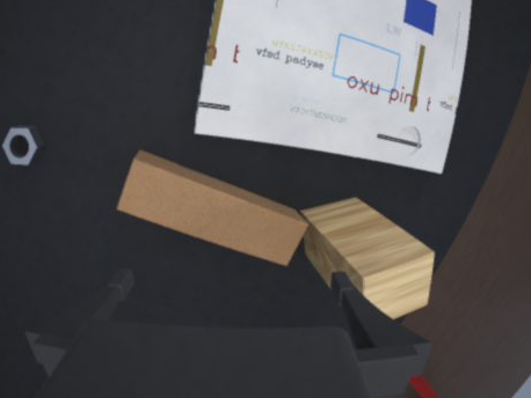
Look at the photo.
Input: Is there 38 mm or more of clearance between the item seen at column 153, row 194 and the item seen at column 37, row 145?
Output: Yes
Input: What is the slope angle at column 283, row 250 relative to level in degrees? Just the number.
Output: 0
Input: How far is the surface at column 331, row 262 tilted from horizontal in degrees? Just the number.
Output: 90
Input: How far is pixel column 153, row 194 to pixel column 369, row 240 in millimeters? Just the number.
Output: 140
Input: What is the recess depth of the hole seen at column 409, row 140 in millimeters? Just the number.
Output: 3
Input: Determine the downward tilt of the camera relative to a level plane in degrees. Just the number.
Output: 67
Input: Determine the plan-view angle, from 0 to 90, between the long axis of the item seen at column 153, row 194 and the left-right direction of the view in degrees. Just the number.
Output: 26
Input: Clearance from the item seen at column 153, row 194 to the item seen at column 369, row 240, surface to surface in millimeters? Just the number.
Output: 5
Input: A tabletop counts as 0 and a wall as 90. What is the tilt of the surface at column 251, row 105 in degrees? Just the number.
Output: 0
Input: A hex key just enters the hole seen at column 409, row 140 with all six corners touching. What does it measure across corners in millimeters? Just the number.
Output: 25
